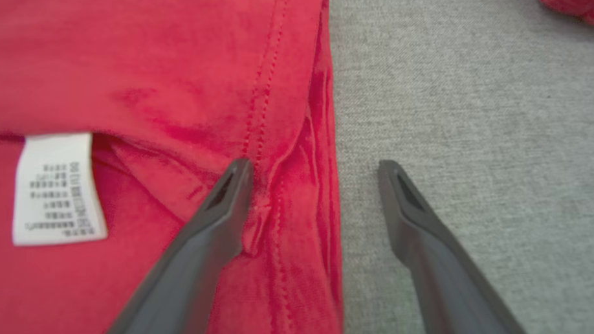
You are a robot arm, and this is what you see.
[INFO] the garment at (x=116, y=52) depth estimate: 4.5 inches
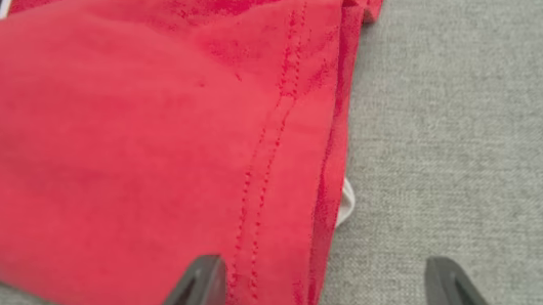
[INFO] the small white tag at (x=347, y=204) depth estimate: 5.5 inches
